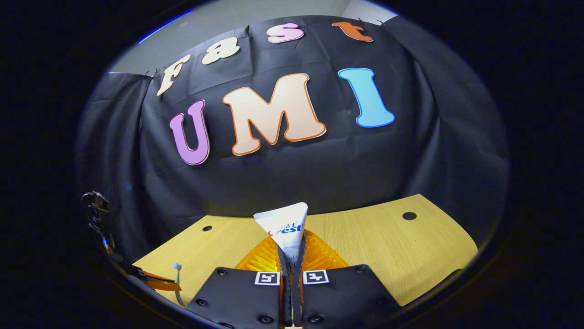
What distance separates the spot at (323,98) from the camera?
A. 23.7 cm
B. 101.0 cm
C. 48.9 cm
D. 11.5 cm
C
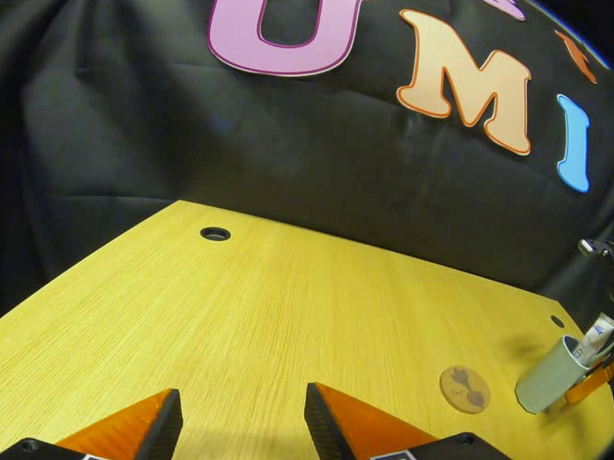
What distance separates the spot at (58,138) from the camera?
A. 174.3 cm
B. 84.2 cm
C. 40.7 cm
C
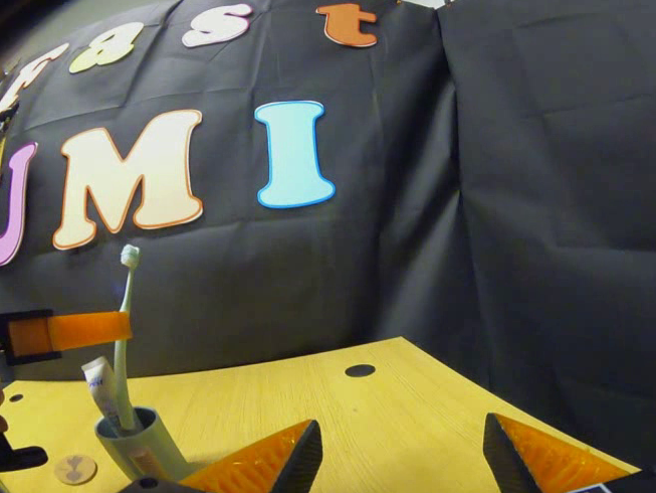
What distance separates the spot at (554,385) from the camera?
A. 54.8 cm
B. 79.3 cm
A
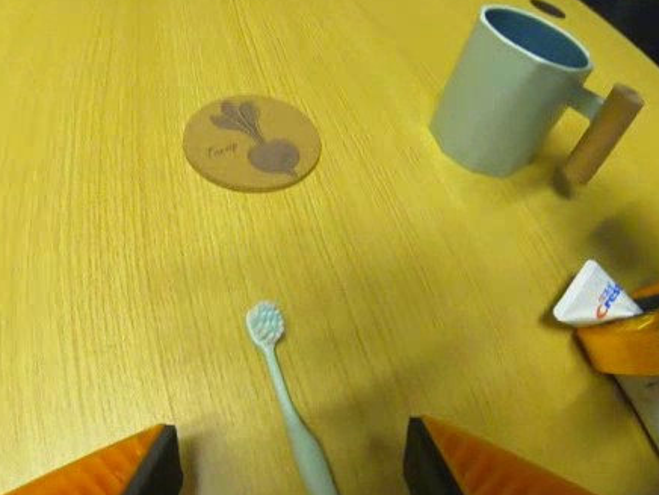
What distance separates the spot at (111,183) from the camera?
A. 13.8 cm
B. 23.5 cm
B
